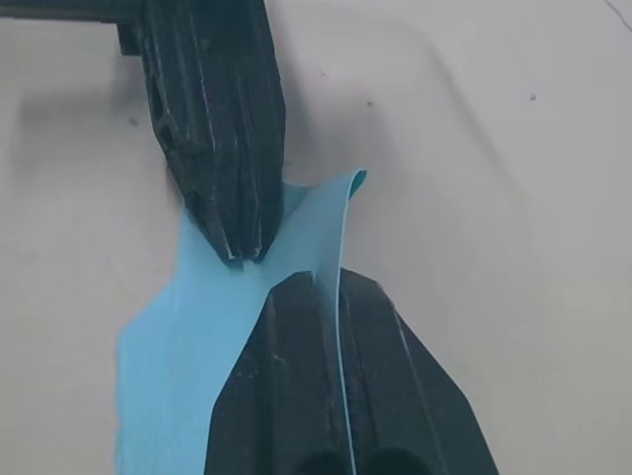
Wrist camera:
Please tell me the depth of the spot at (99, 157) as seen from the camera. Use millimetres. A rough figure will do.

163

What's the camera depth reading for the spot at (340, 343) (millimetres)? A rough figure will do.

72

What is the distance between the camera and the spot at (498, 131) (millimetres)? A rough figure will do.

224

